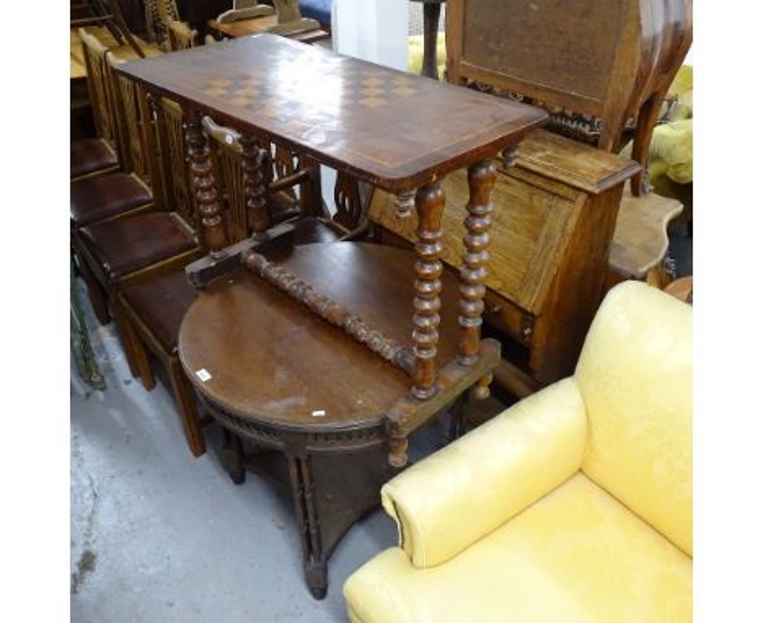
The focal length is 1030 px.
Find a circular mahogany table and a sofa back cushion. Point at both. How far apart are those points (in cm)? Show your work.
Circular mahogany table: at (310, 380), depth ≈ 218.8 cm
Sofa back cushion: at (641, 406), depth ≈ 206.6 cm
Difference across the image ≈ 67.3 cm
Depth difference = 218.8 - 206.6 = 12.2 cm
Straight-line distance = √(difference across the image² + depth difference²) = √(67.3² + 12.2²) = 68.4 cm
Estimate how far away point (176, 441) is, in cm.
297.6
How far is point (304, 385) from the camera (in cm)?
217.6
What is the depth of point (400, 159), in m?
1.841
